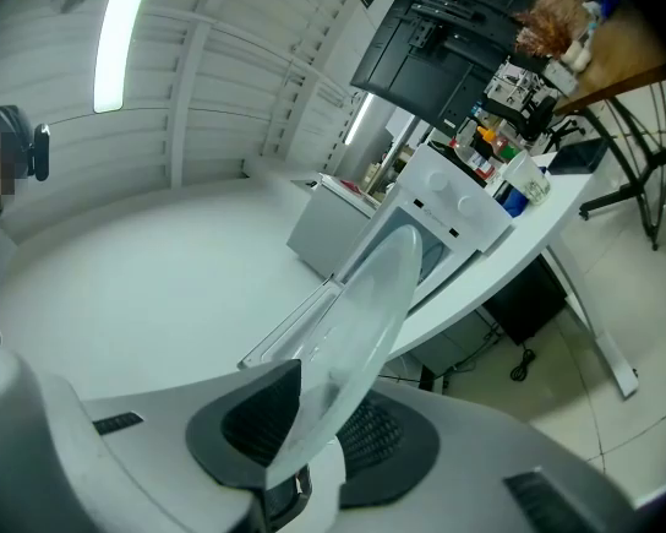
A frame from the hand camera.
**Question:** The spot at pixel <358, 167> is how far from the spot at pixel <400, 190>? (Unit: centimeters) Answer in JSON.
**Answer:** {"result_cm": 349.9}

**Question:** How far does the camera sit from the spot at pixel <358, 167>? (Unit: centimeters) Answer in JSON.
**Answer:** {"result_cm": 341.5}

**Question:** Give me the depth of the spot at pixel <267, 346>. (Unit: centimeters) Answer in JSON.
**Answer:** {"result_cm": 35.6}

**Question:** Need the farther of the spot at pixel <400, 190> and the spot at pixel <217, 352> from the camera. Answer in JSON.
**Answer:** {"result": "spot at pixel <217, 352>"}

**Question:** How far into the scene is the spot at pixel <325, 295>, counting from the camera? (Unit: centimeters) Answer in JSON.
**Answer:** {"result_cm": 52.7}

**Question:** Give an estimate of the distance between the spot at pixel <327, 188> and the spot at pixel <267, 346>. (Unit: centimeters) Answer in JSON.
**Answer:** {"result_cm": 99.7}

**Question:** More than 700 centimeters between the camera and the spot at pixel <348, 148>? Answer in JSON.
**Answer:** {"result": false}

